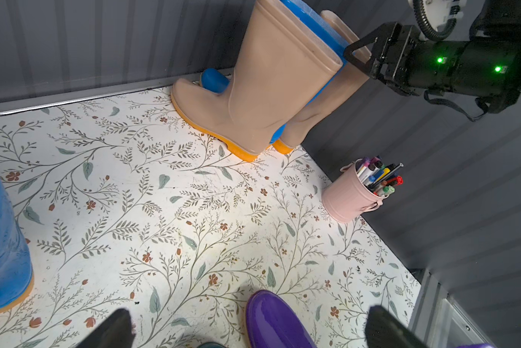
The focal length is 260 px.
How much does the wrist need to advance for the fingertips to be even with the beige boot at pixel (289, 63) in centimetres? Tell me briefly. Looks like 38.1 centimeters.
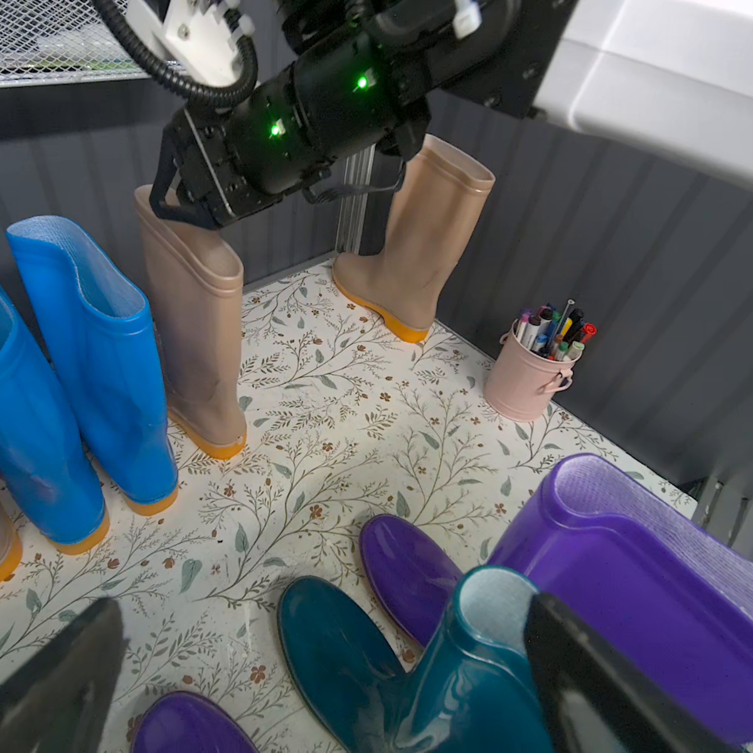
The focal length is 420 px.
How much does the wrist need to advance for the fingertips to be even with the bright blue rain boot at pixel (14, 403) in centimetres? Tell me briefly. Looks like 17.5 centimeters.
